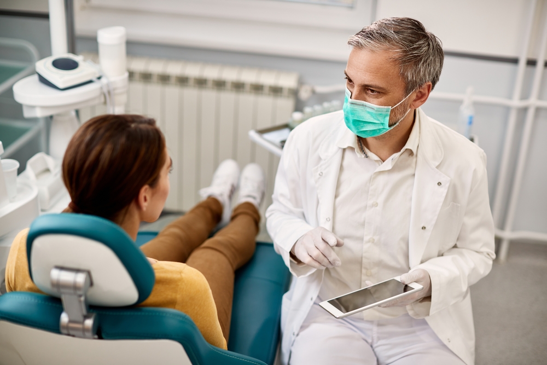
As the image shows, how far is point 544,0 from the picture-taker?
6.91ft

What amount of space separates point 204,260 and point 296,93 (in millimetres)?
1163

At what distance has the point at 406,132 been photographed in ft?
4.35

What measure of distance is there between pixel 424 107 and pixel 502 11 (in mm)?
537

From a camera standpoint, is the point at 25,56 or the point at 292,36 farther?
the point at 292,36

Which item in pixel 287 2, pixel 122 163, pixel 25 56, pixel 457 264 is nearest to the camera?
pixel 122 163

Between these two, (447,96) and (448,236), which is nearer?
(448,236)

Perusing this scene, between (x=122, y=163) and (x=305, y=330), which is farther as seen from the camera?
(x=305, y=330)

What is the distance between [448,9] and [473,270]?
53.5 inches

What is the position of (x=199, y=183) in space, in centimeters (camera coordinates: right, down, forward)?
(-39, 1, 256)

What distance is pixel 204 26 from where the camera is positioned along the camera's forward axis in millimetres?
2441

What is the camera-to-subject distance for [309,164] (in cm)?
138

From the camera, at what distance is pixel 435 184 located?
1279 mm

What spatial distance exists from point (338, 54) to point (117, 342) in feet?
6.05

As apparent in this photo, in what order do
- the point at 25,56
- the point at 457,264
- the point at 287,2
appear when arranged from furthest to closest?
the point at 287,2 > the point at 25,56 > the point at 457,264

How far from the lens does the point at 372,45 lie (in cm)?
117

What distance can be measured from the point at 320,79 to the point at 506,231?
1.20 m

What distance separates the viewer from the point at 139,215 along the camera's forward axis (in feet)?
3.11

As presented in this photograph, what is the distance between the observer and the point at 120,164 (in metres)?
0.82

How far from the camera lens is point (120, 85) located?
176 centimetres

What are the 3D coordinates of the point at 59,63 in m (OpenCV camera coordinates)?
(-0.72, -0.40, 1.62)

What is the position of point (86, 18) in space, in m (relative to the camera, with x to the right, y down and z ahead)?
(-0.95, -0.83, 2.47)

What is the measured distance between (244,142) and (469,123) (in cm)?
105
